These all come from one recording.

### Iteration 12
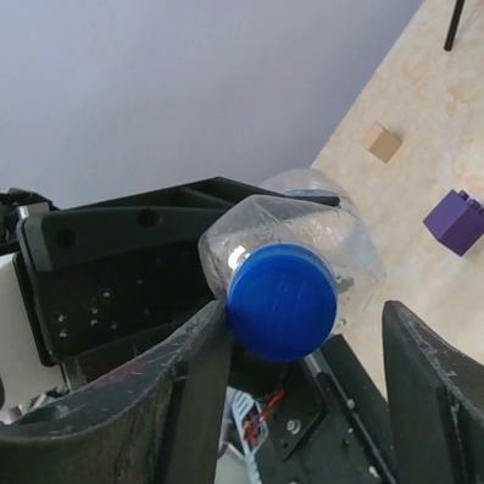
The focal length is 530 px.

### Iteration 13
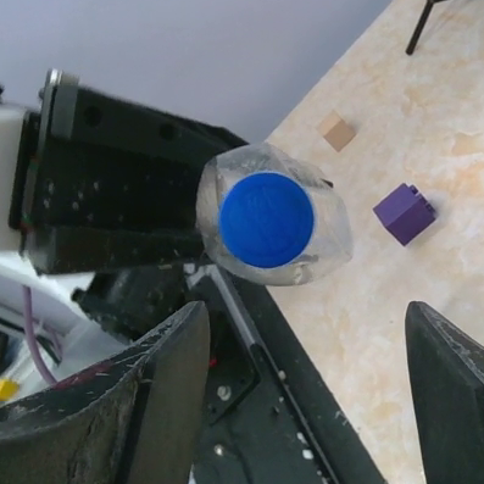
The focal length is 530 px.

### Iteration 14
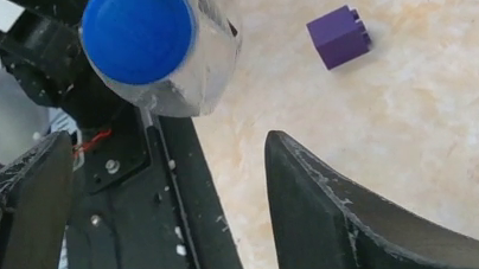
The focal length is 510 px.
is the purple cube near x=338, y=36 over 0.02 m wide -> Yes
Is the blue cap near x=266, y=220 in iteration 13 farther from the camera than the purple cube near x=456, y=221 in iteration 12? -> No
